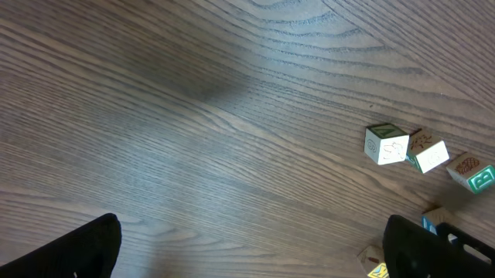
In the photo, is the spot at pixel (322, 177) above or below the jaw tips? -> The spot at pixel (322, 177) appears above the jaw tips in the photo.
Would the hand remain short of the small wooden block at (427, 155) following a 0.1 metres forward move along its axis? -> Yes
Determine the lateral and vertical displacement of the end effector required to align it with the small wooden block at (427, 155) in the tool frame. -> It's 187 millimetres to the right and 57 millimetres down in the gripper's frame.
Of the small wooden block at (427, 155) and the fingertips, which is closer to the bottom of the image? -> The fingertips are closer to the bottom edge than the small wooden block at (427, 155).
